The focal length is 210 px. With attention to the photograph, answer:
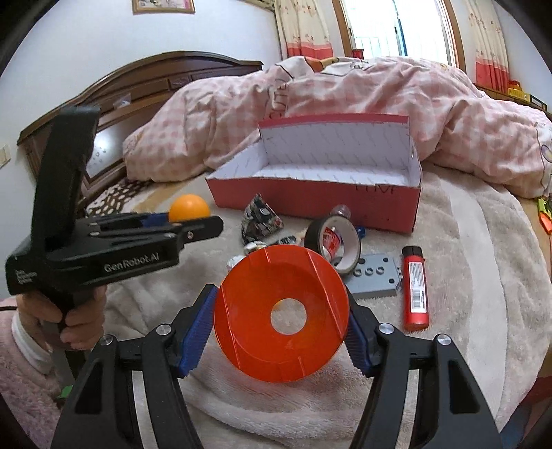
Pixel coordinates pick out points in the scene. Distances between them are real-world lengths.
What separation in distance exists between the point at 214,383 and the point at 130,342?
0.08 m

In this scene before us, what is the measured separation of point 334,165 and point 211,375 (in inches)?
13.68

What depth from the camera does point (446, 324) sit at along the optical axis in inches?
4.24

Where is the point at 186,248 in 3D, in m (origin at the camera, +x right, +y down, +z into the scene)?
(-0.114, 0.020, 0.253)

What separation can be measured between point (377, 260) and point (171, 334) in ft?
0.54

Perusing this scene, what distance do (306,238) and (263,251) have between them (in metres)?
0.06

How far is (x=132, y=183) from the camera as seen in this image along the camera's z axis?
0.64 m

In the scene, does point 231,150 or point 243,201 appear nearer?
point 243,201

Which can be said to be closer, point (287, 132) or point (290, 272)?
point (290, 272)

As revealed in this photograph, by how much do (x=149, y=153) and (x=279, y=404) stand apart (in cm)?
57.3

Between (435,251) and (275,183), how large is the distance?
18.8 cm

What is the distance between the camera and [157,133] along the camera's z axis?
0.44 meters

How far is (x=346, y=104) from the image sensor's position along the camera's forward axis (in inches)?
11.95

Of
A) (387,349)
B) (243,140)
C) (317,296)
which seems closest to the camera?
(387,349)

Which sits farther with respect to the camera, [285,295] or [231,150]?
[231,150]

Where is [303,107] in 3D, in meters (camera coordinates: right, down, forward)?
(0.049, -0.227, 0.339)

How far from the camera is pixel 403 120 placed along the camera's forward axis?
9.67 inches

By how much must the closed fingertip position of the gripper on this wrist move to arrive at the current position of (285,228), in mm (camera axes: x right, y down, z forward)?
(10, -40, 112)

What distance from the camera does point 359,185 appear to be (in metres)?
0.19

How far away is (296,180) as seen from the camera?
221 millimetres

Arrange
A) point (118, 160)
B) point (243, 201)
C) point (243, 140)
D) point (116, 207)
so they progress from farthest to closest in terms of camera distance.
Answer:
point (118, 160) → point (116, 207) → point (243, 140) → point (243, 201)

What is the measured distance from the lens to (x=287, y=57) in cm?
191.6

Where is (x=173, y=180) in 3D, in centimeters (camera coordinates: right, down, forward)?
(-26.6, -13.4, 49.3)

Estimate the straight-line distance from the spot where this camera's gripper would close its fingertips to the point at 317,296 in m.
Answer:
0.04

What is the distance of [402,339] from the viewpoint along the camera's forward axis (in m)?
0.06

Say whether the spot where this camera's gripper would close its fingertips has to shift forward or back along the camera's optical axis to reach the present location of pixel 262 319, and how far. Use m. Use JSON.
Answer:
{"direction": "back", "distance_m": 0.024}

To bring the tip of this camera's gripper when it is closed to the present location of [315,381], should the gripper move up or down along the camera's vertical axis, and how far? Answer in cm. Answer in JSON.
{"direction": "down", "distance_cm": 5.9}
